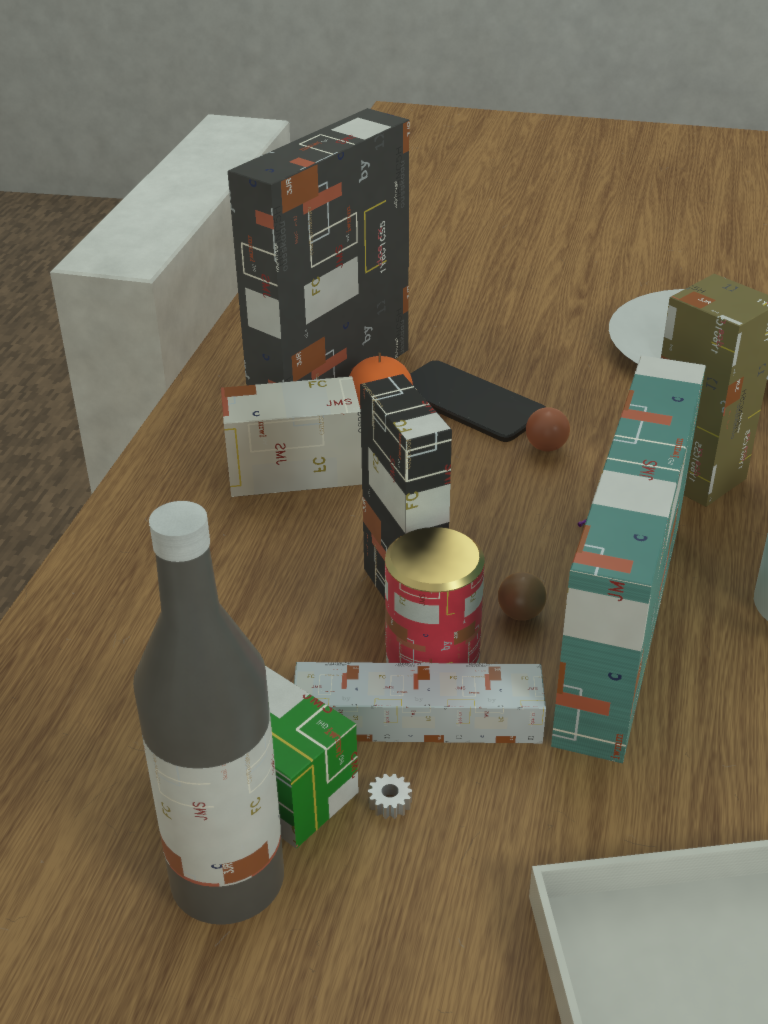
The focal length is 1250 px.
Query: What depth does the camera see the ball seen at 547,429 at?
Result: 119.3 cm
Query: Let me know the depth of the bottle seen at 207,735.
Result: 69.5 cm
Query: How do the point at 445,65 and the box seen at 292,436 compare, which is closer to the camera?
Result: The box seen at 292,436
Query: What depth does the camera see the point at 155,464 at?
Result: 121.0 cm
Query: Distance of the point at 379,489 from the lens?
Result: 98.8 cm
